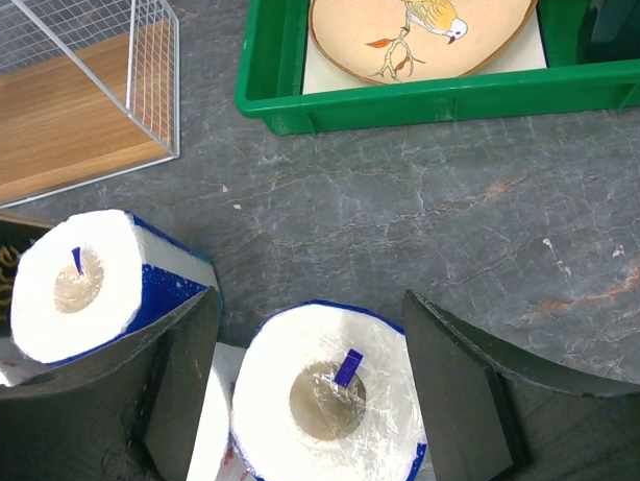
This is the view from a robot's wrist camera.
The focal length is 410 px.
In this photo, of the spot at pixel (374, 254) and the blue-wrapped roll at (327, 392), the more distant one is the spot at pixel (374, 254).
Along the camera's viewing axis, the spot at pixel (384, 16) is 39.1 cm out.
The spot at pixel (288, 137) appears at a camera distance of 40.0 cm.
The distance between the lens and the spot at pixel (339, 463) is 19.8 cm.
